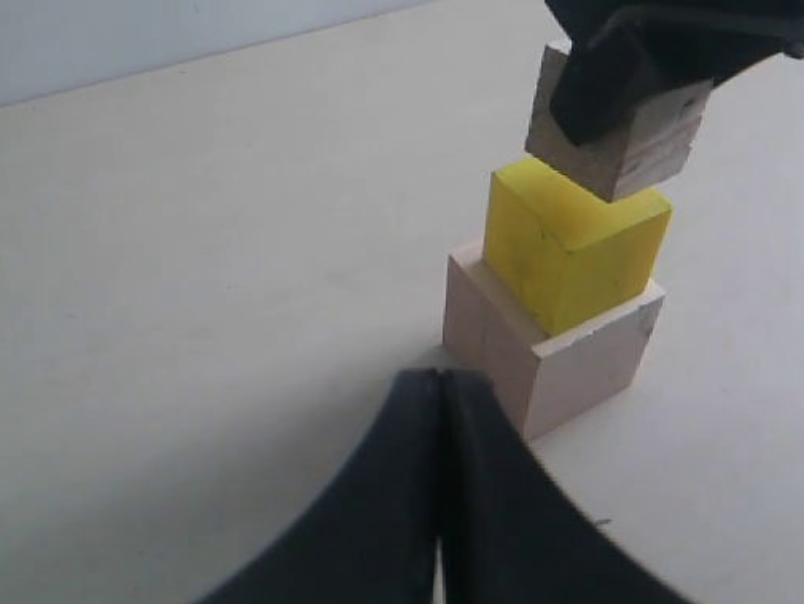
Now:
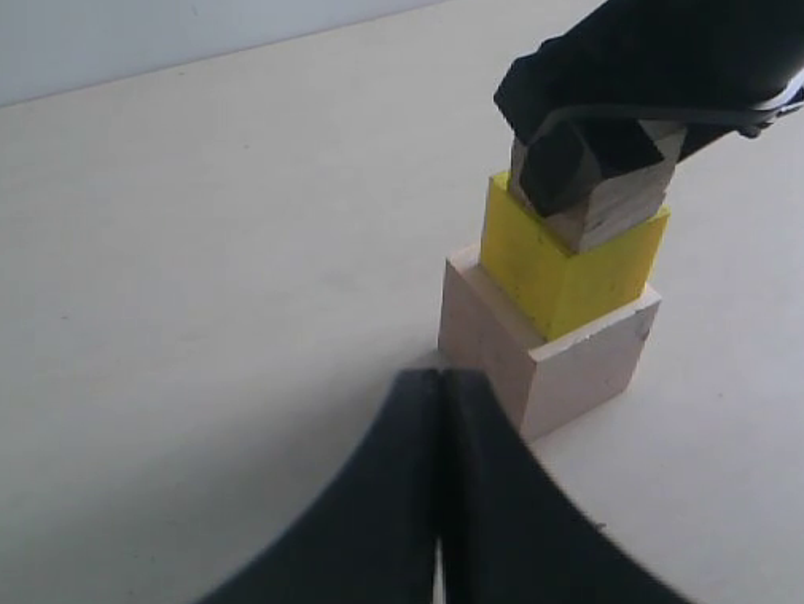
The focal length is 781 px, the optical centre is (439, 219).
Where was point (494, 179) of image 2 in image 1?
[496, 173]
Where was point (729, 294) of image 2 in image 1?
[732, 290]
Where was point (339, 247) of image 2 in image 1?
[341, 245]
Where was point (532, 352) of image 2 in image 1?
[536, 348]
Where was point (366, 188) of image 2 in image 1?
[367, 186]
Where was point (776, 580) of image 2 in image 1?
[781, 576]
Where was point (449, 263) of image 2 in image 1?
[452, 260]
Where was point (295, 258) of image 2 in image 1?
[296, 257]
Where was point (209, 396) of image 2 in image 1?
[210, 394]
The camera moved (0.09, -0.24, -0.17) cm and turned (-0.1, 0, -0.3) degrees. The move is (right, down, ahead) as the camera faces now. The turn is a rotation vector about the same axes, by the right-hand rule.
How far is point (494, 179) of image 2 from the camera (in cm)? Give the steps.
Match in image 1: (496, 173)
Lens distortion: small
With the camera's turn undone = (496, 173) rotated by (0.1, 0, 0.3) degrees = (496, 172)
Disparity in y = 172 − 179 = -7 px, too small to triangulate
Depth ≈ 36.0 cm
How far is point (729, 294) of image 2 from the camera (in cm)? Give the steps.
Match in image 1: (732, 290)
Lens distortion: small
With the camera's turn undone = (732, 290) rotated by (0.1, 0, 0.3) degrees = (732, 290)
Disparity in y = 290 − 294 = -4 px, too small to triangulate
Depth ≈ 50.9 cm
